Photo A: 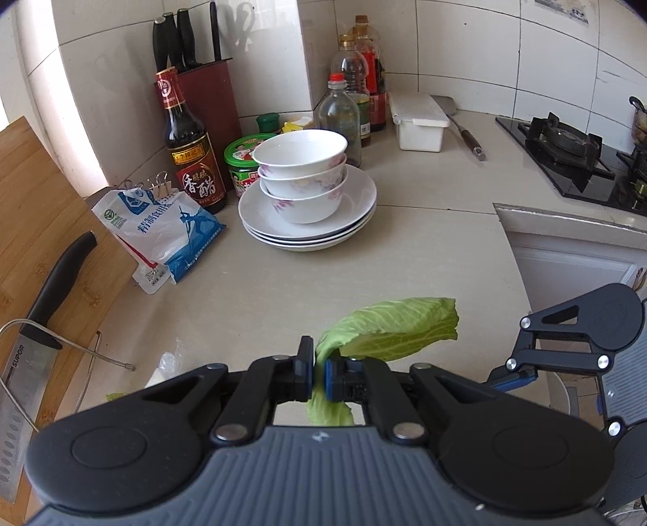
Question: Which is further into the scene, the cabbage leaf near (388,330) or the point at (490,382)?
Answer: the point at (490,382)

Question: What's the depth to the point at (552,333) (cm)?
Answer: 13.6 centimetres

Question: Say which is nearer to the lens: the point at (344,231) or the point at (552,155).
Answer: the point at (344,231)

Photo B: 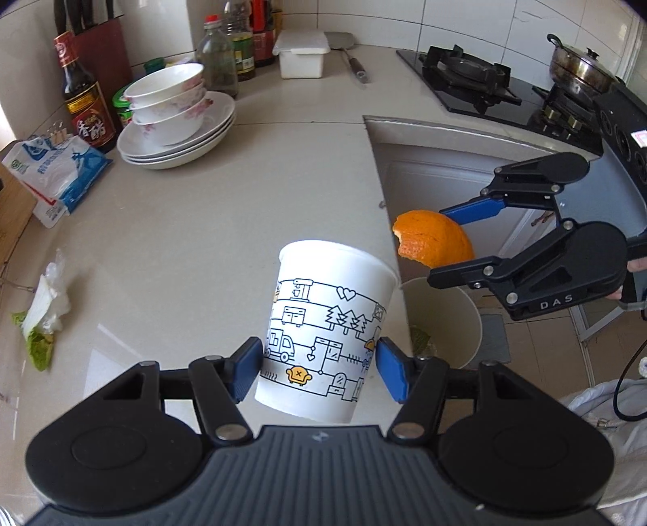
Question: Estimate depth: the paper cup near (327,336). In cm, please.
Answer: 12.9 centimetres

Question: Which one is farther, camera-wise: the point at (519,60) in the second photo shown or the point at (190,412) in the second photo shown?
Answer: the point at (519,60) in the second photo shown

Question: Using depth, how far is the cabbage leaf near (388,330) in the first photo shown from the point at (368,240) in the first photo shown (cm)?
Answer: 26.0 centimetres

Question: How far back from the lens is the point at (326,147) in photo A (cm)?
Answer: 35.2 centimetres

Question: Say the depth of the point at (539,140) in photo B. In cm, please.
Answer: 47.2 centimetres

